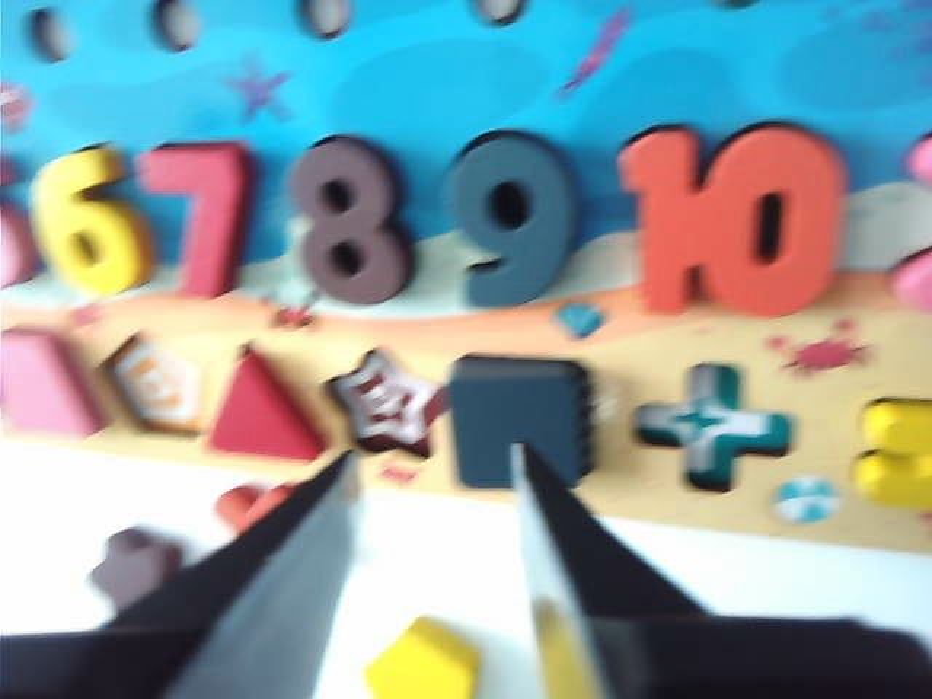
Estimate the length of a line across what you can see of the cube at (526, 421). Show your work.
Real size ≈ 3.5 cm
Opposite edges: (452, 421), (593, 421)
Size in pixels = 593 − 452 = 141 px
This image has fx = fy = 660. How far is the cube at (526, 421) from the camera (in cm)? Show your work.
Distance from the camera = focal length × real size ÷ size in pixels = 660 × 3.5 ÷ 141 = 16.4 cm
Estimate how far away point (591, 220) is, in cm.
14.6
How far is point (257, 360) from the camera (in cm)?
18.3
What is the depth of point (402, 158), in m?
0.152
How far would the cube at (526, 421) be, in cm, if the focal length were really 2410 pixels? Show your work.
Distance from the camera = focal length × real size ÷ size in pixels = 2410 × 3.5 ÷ 141 = 59.8 cm
